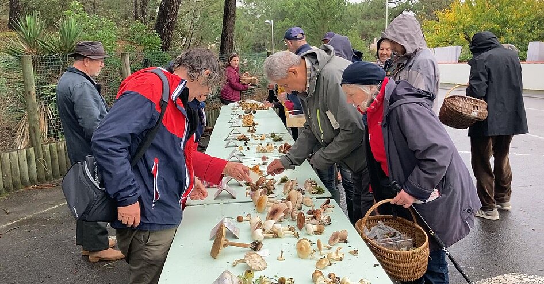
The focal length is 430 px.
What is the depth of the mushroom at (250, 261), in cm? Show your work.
Edges: (234, 260), (266, 267)
True size ≈ 14.2 cm
Apparent size = √((266 − 234)² + (267 − 260)²) = 33 px
Depth = focal length × true size / apparent size = 430 × 14.2 / 33 = 185.0 cm
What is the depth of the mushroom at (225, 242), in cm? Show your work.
Edges: (212, 244), (262, 244)
True size ≈ 23.4 cm
Apparent size = 262 − 212 = 50 px
Depth = focal length × true size / apparent size = 430 × 23.4 / 50 = 201.2 cm
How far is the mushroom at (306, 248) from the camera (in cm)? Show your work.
Edges: (305, 238), (305, 259)
True size ≈ 9.6 cm
Apparent size = 259 − 238 = 21 px
Depth = focal length × true size / apparent size = 430 × 9.6 / 21 = 196.6 cm
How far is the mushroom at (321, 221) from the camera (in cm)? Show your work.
Edges: (307, 221), (331, 221)
True size ≈ 12.9 cm
Apparent size = 331 − 307 = 24 px
Depth = focal length × true size / apparent size = 430 × 12.9 / 24 = 231.1 cm
